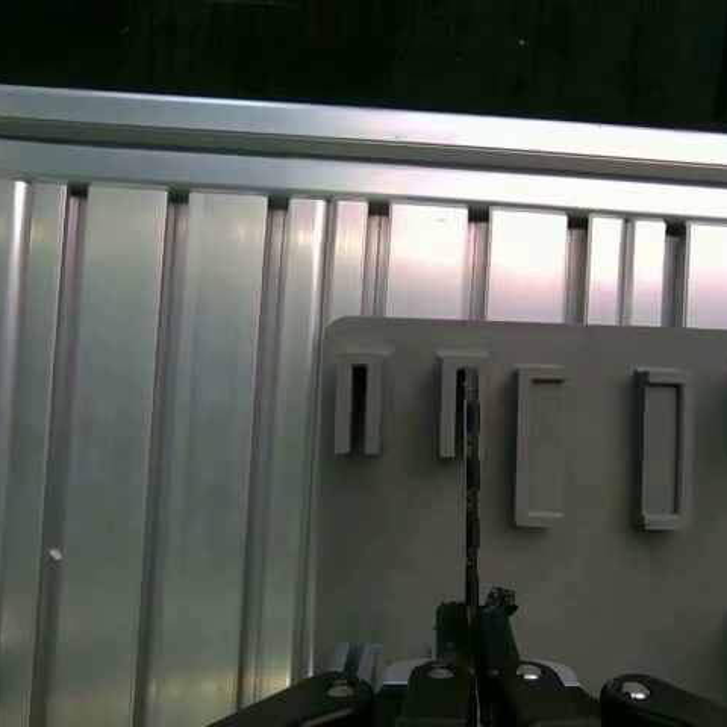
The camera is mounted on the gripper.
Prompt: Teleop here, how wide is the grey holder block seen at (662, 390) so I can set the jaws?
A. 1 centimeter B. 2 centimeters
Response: B

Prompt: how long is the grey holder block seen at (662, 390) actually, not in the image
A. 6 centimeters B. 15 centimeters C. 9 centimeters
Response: A

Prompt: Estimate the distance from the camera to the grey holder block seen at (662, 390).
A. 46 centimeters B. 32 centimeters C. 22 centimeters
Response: C

